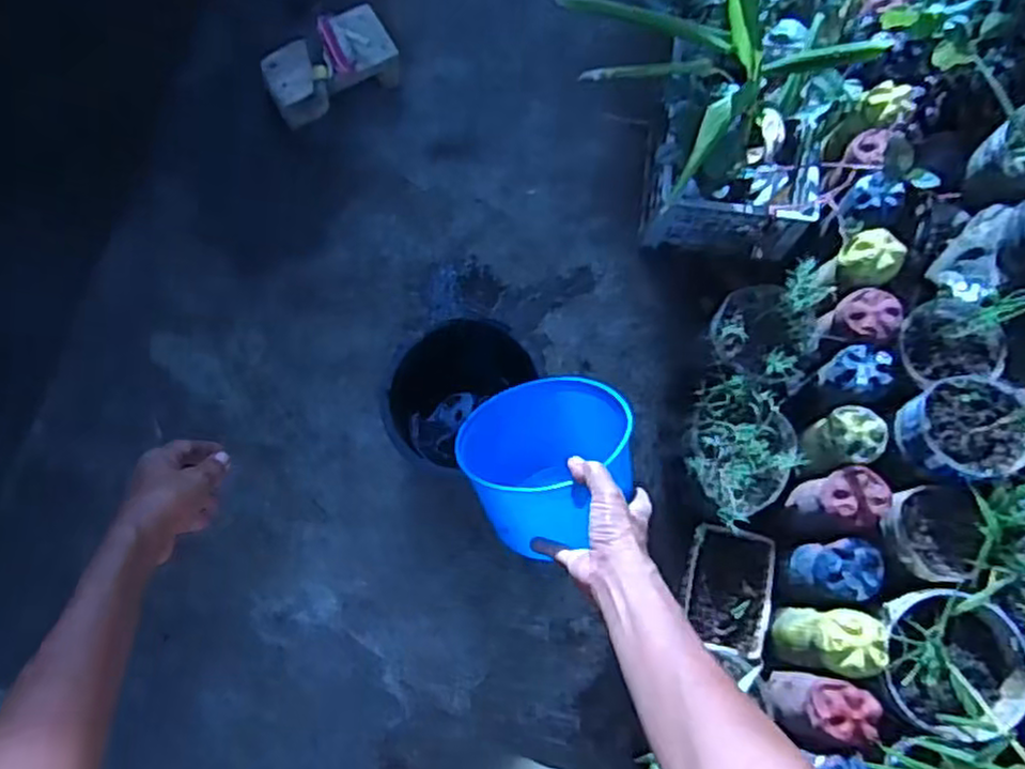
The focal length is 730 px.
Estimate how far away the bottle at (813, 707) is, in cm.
107.5
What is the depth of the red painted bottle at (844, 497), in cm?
115.5
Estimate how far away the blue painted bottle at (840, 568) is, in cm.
113.0
